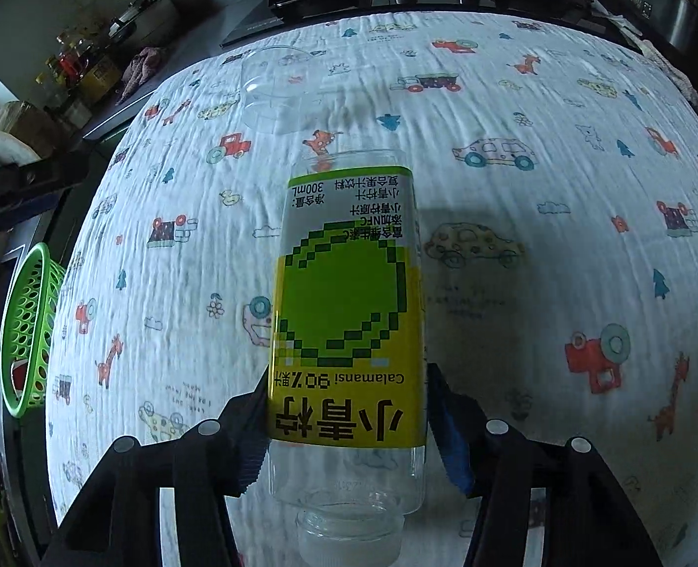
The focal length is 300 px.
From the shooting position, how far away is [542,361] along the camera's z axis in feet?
0.38

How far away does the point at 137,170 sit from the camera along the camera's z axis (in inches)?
10.09

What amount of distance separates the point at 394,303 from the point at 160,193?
0.788ft

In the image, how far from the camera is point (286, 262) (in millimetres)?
103

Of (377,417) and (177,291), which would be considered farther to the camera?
(177,291)

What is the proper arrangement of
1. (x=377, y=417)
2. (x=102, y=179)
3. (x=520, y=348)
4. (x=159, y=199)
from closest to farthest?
(x=377, y=417) < (x=520, y=348) < (x=159, y=199) < (x=102, y=179)

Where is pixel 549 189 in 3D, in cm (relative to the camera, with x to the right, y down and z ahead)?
(11.7, -5.6, 14.4)

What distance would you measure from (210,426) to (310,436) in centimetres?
3.0

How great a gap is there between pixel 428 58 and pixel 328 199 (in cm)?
21.3

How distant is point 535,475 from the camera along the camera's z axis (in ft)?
0.18

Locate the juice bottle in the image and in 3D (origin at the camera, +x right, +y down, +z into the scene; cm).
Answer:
[346, 323], at (-0.1, 1.2, 9.2)

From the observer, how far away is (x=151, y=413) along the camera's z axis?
15.4 cm

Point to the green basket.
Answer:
[30,328]

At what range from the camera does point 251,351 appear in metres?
0.15

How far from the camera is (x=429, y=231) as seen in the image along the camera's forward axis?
15.2 centimetres

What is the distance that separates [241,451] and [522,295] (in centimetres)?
13.4

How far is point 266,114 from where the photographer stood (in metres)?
0.22

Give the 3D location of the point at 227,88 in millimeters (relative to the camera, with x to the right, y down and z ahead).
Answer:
(-134, -218, 267)

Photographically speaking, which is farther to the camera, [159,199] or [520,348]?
[159,199]

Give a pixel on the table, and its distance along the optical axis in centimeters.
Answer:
[524, 264], 13.4 centimeters
